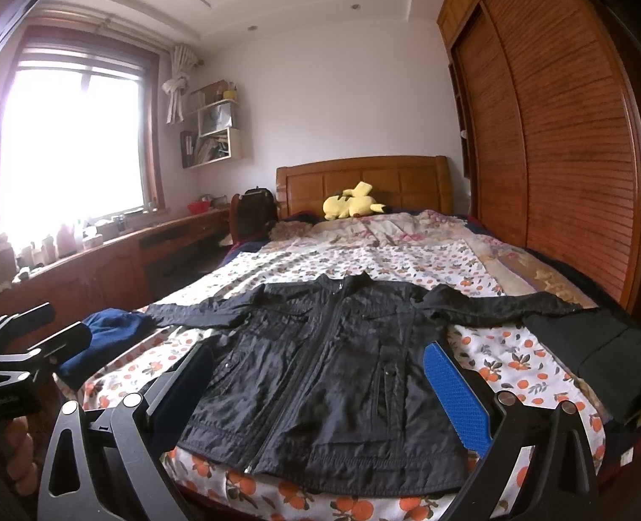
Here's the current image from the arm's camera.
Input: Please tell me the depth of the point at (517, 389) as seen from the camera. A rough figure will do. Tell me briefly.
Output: Roughly 29 cm from the viewpoint.
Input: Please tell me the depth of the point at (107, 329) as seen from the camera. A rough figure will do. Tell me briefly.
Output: Roughly 52 cm from the viewpoint.
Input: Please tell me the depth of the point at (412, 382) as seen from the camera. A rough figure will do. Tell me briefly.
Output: Roughly 35 cm from the viewpoint.
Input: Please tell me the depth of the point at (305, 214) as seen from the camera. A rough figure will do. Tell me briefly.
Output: Roughly 207 cm from the viewpoint.
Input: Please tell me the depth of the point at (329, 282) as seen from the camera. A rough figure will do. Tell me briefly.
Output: Roughly 85 cm from the viewpoint.
